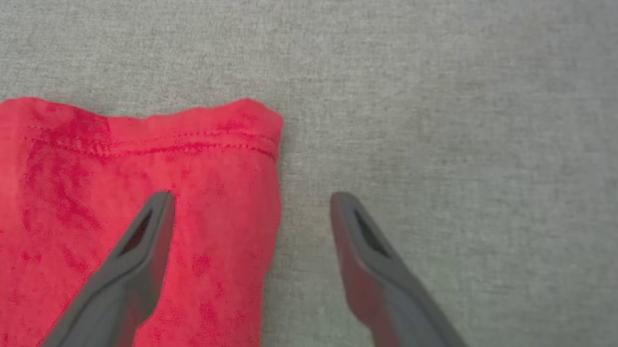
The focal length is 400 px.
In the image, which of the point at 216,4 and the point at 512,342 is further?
the point at 216,4

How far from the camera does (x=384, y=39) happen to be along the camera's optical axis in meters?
0.17

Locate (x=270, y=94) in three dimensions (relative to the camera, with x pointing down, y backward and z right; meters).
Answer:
(-0.032, -0.161, -0.016)

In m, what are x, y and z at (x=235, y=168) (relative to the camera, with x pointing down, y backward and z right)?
(-0.002, -0.145, -0.027)

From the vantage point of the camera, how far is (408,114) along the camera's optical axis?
159 millimetres

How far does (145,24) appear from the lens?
17.4 centimetres

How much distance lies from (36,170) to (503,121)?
0.18 m

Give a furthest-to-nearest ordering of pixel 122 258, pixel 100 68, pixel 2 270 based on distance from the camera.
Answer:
1. pixel 100 68
2. pixel 2 270
3. pixel 122 258

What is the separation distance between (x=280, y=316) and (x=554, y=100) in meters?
0.13

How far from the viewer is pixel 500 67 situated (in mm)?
167

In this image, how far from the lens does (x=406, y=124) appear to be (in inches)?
6.20

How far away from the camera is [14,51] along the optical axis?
0.17 meters

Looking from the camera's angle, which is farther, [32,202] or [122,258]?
[32,202]

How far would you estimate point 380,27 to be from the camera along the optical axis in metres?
0.17

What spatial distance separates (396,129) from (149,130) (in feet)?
0.32

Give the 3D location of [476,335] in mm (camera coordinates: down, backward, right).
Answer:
(52, -134, 53)

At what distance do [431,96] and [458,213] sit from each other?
4.7 centimetres

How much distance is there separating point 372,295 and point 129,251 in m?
0.05

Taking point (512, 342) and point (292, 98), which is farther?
point (292, 98)

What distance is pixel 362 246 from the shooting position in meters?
0.09

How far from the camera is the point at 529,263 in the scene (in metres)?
0.14

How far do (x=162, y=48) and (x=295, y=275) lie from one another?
11.4cm

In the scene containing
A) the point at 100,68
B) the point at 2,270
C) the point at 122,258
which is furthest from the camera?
the point at 100,68
